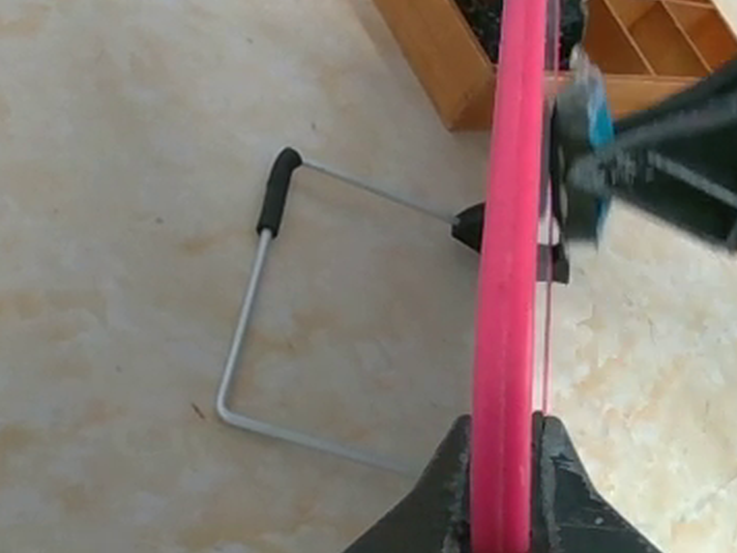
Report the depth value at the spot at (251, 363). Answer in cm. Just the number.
39
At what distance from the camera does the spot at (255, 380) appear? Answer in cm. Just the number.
38
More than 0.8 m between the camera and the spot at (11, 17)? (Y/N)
N
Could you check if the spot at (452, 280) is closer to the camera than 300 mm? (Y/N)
N
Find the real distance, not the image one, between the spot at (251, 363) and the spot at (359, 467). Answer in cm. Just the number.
6
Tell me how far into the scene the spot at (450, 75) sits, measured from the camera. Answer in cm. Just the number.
54
